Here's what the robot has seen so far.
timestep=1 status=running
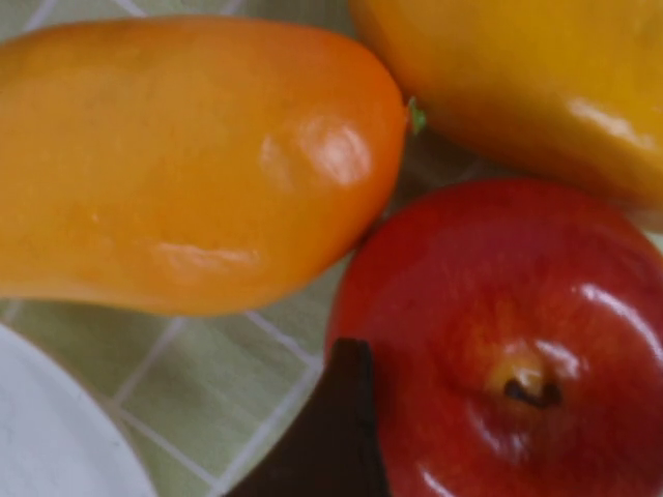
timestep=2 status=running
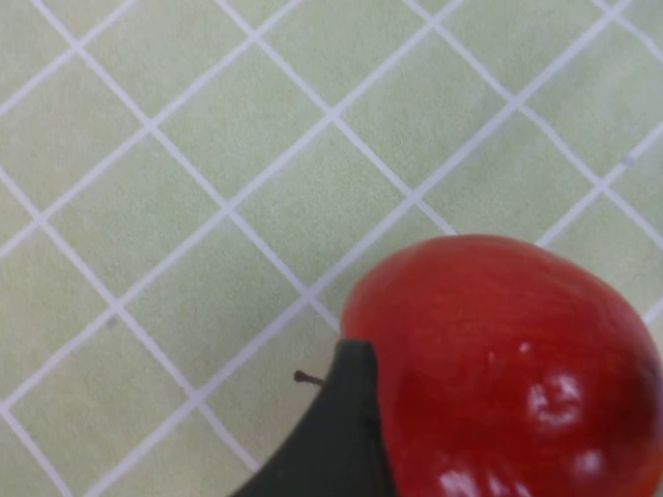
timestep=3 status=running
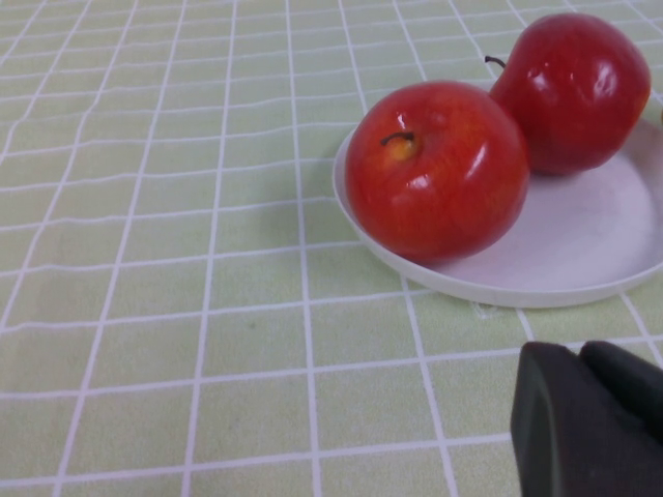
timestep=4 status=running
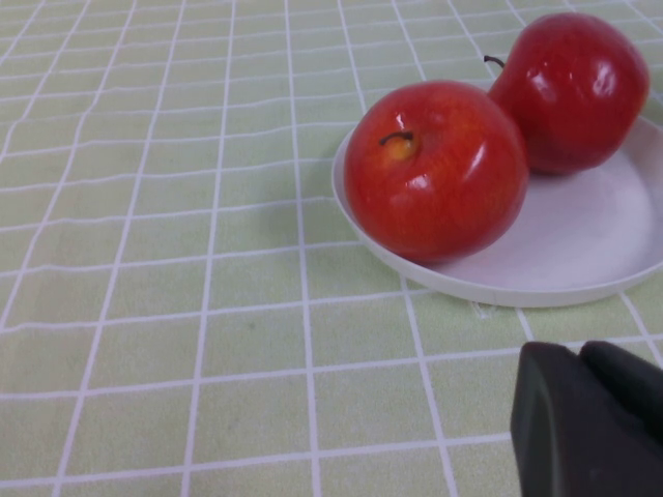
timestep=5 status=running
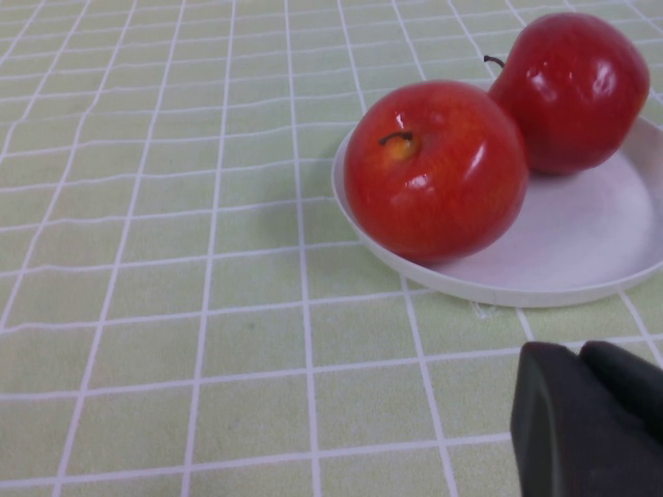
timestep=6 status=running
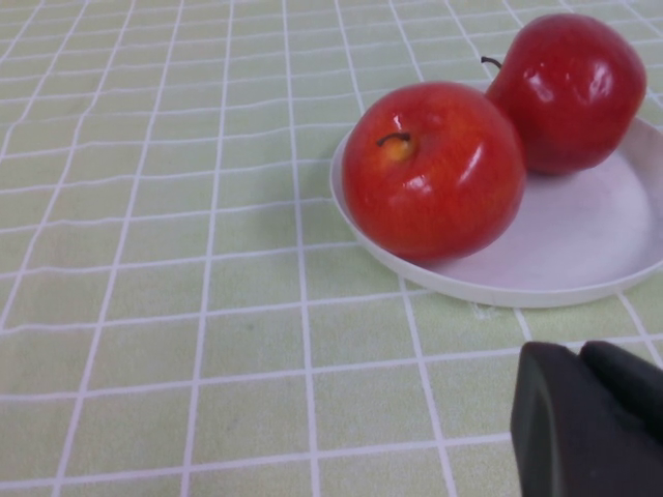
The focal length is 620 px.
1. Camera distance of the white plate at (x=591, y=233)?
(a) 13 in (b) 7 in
a
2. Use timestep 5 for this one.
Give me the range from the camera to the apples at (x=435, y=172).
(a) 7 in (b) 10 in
b
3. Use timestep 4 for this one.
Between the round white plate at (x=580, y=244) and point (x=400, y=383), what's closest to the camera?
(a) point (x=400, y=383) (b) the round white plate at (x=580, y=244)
a
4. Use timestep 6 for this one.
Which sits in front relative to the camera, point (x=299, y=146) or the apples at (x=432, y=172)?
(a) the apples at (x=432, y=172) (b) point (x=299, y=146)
a
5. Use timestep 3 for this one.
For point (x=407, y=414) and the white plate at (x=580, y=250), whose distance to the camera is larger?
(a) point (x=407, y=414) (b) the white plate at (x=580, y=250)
b
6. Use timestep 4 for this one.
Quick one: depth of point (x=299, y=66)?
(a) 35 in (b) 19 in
b
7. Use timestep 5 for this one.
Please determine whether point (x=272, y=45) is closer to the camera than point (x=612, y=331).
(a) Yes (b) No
b
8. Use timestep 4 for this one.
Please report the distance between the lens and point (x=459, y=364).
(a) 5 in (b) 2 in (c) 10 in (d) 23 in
c
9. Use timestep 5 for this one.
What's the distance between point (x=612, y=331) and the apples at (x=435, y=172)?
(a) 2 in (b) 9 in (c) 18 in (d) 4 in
d
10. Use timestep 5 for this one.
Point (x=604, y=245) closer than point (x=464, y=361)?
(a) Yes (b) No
b
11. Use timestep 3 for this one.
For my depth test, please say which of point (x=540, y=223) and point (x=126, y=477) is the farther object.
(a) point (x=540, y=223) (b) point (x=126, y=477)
a
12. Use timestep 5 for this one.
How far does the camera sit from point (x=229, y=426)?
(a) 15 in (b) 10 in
b
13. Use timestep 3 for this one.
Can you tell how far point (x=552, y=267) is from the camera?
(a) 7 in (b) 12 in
b
